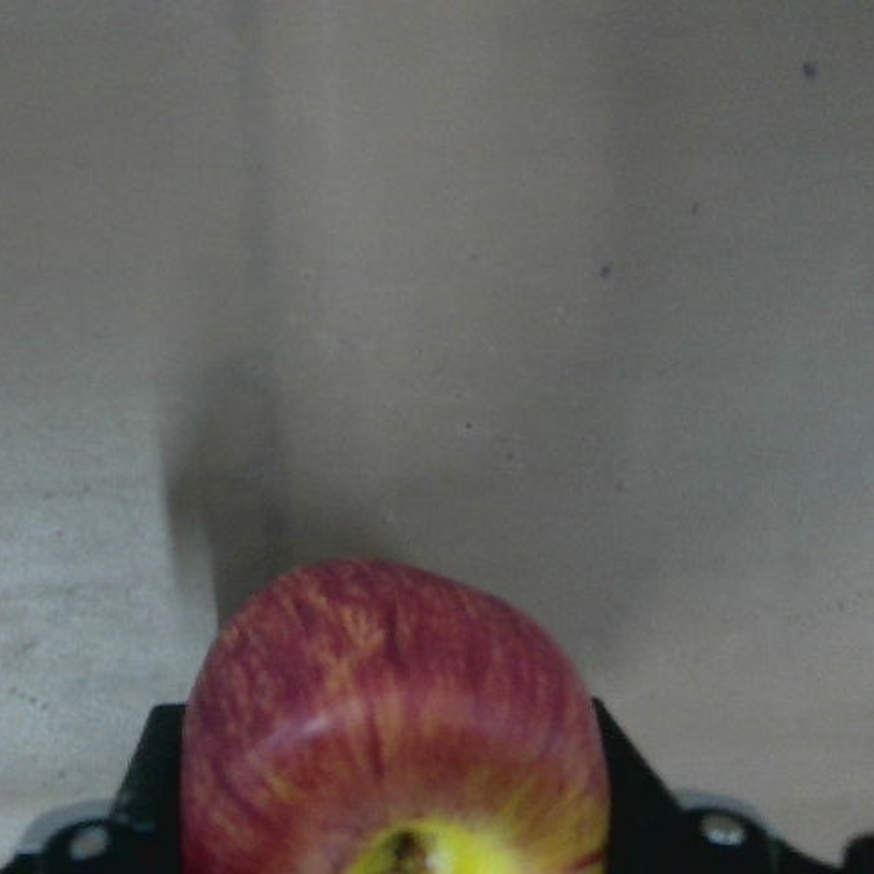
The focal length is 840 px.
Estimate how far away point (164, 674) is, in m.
0.163
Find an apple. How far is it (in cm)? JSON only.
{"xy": [386, 723], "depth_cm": 10.5}
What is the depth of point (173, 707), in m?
0.153
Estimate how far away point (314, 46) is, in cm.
14.1
